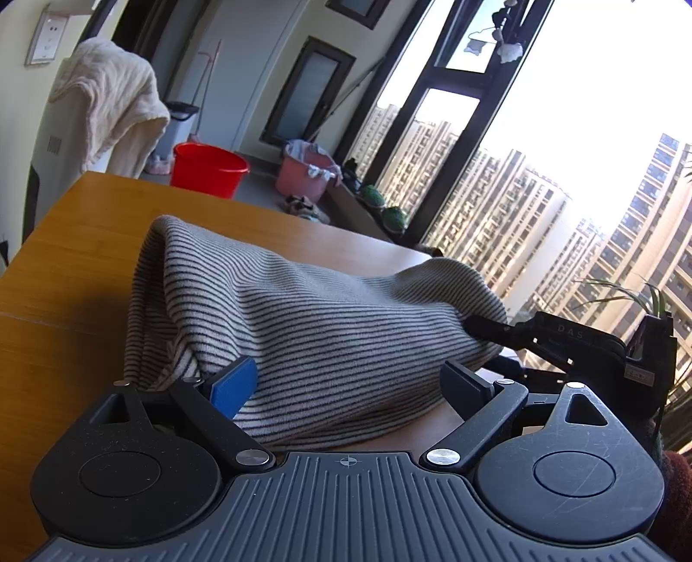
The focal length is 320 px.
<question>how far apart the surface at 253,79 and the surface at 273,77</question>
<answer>Approx. 0.16 metres.</answer>
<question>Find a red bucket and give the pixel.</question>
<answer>207,169</answer>
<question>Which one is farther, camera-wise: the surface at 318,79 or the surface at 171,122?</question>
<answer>The surface at 318,79.</answer>
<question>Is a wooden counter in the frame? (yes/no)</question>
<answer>Yes.</answer>
